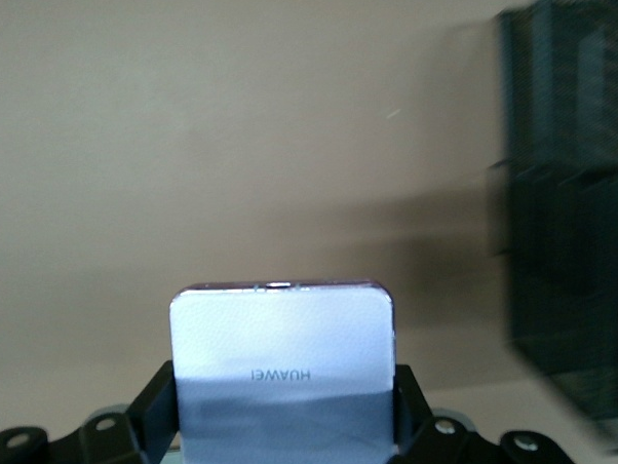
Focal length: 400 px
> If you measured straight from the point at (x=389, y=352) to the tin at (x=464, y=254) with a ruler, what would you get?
I can't find the tin in this picture.
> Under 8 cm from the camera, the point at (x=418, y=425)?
no
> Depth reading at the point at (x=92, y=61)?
Somewhere near 36.3 cm.
